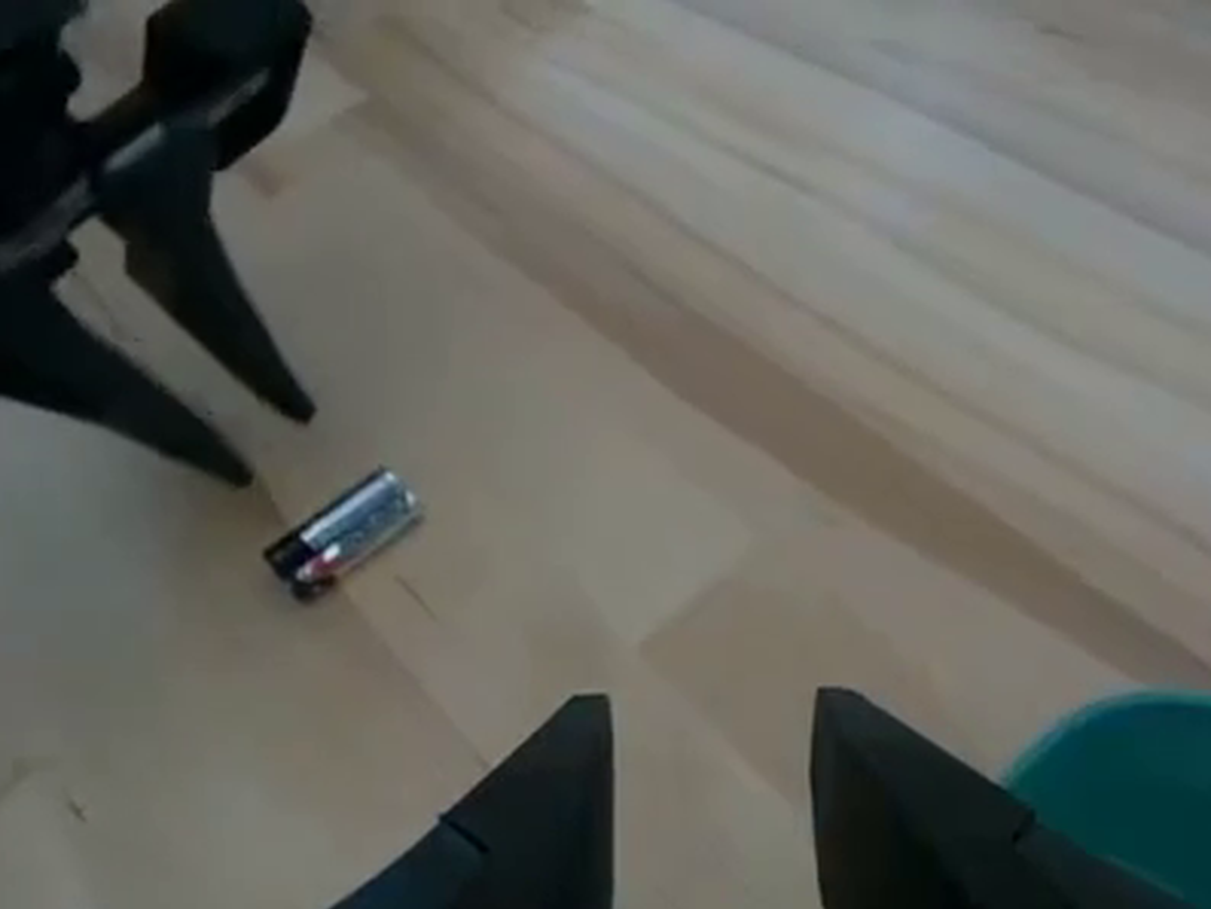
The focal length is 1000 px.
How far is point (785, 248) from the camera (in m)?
0.322
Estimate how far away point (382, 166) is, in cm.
38.6
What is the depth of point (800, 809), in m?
0.224
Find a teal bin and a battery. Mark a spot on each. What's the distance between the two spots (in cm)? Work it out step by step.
Teal bin: at (1178, 779), depth: about 17.6 cm
Battery: at (370, 517), depth: about 28.2 cm
Difference in the image plane: about 17.6 cm
Depth difference = 28.2 - 17.6 = 10.6 cm
Distance = sqrt(difference in the image plane^2 + depth difference^2) = sqrt(17.6^2 + 10.6^2) = 20.5 cm
